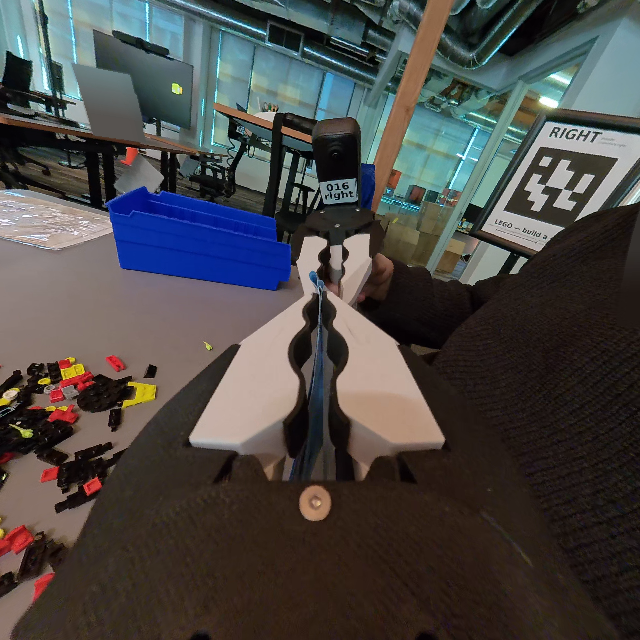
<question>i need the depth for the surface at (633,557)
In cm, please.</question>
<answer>12.4</answer>
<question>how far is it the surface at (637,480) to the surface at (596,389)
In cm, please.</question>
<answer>5.1</answer>
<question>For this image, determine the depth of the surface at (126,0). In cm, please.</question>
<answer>479.7</answer>
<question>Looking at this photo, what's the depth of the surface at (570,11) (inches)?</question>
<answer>92.1</answer>
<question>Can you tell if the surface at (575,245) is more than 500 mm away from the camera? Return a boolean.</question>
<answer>False</answer>
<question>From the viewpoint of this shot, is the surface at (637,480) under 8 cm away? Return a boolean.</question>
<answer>False</answer>
